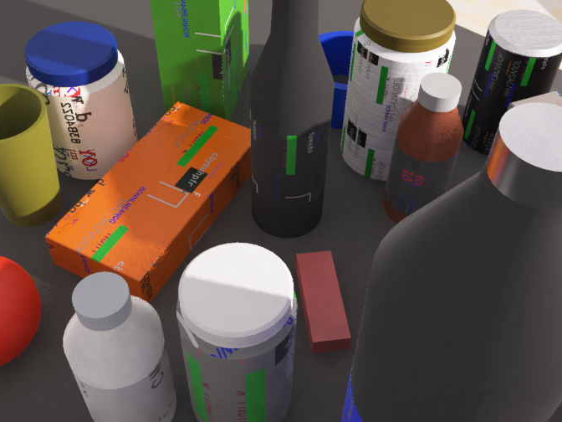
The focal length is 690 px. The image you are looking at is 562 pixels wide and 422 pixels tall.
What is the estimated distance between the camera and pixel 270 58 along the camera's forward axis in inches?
18.15

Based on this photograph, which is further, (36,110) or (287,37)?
(36,110)

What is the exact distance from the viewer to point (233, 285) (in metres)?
0.380

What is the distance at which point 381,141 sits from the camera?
1.901 feet

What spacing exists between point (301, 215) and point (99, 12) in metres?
0.390

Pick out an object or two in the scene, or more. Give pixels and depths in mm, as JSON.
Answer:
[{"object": "bottle", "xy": [487, 287], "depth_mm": 221}, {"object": "jar", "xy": [83, 96], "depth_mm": 539}, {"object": "box", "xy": [155, 201], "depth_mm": 551}]

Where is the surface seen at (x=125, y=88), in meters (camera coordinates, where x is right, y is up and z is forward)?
(-0.128, 0.101, 0.575)

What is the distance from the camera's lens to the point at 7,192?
0.539 m

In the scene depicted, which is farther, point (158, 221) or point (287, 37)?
point (158, 221)

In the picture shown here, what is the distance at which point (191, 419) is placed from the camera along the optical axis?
0.470m

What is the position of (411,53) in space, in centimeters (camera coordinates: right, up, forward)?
(9.7, 11.8, 51.6)

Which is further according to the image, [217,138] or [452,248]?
[217,138]

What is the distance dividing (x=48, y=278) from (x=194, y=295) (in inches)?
8.50

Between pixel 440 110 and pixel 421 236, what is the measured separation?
0.279 meters

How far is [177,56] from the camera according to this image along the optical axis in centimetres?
60.1

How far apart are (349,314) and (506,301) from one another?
311mm

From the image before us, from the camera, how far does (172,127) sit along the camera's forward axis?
60.8 cm

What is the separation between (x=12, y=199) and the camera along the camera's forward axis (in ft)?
1.794
